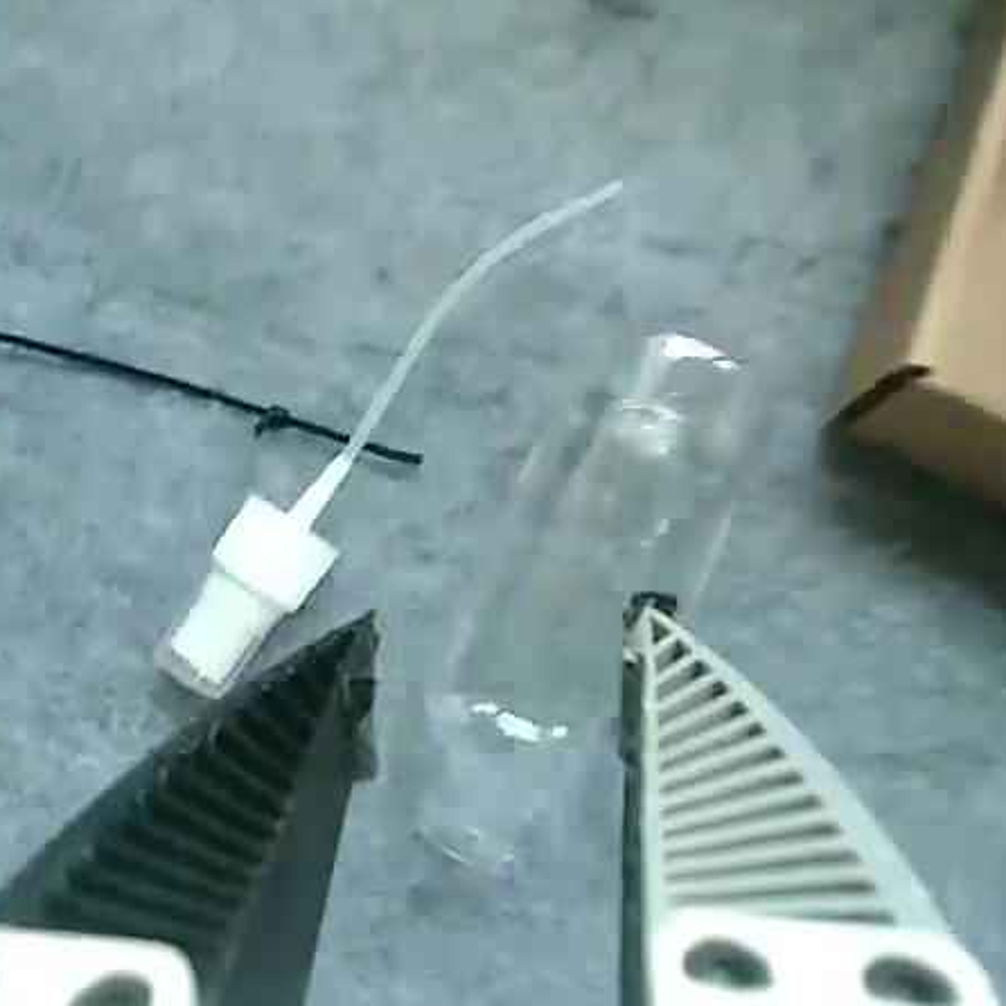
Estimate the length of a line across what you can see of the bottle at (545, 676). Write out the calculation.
Physical size ≈ 12.8 cm
Opposite edges: (461, 861), (698, 342)
Size in pixels = √((698 − 461)² + (861 − 342)²) = 571 px
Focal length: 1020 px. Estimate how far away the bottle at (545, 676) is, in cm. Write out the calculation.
Distance from the camera = focal length × physical size ÷ size in pixels = 1020 × 12.8 ÷ 571 = 22.9 cm
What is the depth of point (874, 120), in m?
0.251
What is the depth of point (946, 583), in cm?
22.5
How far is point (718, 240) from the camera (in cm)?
24.4
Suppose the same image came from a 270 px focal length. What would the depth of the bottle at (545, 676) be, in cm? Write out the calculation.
Distance from the camera = focal length × physical size ÷ size in pixels = 270 × 12.8 ÷ 571 = 6.1 cm
